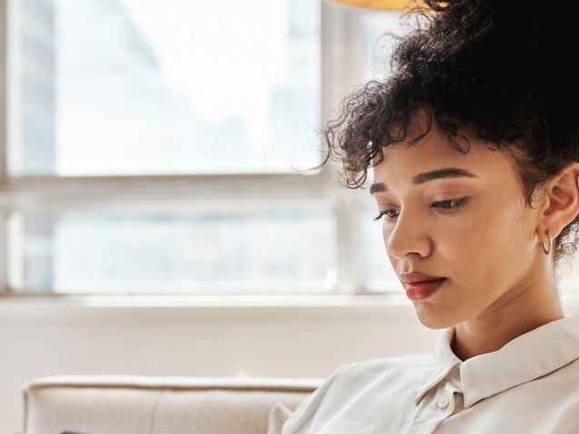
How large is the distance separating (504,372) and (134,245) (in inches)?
75.2

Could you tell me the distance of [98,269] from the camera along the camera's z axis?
2763 millimetres

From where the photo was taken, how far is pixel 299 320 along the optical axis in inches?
101

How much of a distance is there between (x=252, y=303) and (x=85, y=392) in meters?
1.11

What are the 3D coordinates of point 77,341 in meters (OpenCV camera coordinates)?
(-0.62, 0.37, 2.59)

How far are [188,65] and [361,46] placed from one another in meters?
0.53

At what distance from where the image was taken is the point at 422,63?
1.02m

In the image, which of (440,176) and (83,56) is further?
(83,56)

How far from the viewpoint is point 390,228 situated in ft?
3.53

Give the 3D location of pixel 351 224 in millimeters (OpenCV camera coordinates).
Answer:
(183, 23, 2723)

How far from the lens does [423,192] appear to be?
100 cm

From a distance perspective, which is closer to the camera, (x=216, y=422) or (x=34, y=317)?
(x=216, y=422)

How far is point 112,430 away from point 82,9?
1.71 meters

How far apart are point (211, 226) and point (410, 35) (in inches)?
69.6

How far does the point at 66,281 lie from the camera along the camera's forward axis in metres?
2.77

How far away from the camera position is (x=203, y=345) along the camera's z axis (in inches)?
101

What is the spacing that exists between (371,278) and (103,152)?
3.02 ft

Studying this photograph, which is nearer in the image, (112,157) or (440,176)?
(440,176)

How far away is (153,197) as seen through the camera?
2.73 m

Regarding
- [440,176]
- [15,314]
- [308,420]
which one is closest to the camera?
[440,176]

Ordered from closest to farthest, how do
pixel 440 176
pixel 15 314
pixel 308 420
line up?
pixel 440 176 → pixel 308 420 → pixel 15 314

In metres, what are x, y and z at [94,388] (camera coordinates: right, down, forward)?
(-0.34, 0.30, 1.55)

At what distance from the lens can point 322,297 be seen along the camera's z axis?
2703mm
